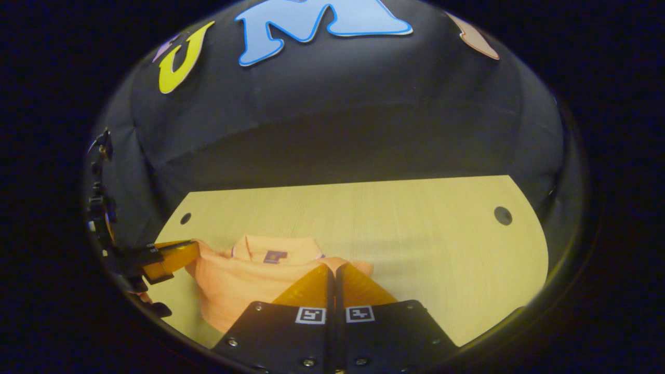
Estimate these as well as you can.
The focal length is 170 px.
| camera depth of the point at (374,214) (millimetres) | 296 |
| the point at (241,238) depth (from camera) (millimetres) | 282 |
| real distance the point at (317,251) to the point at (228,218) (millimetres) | 257 |
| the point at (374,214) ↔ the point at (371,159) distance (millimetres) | 136 |
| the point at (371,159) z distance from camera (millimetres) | 346 |
